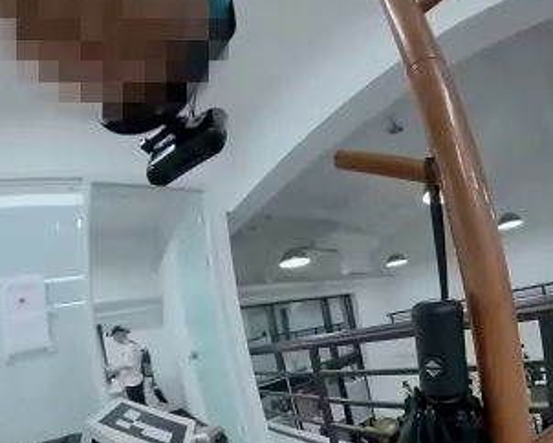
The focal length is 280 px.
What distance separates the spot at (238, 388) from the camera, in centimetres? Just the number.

219.2

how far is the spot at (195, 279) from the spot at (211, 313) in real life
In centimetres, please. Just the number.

49.9

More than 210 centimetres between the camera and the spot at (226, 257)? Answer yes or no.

yes

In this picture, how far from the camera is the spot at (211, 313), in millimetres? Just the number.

2522

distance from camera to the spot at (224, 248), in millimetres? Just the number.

2635

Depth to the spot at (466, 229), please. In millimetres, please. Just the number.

152

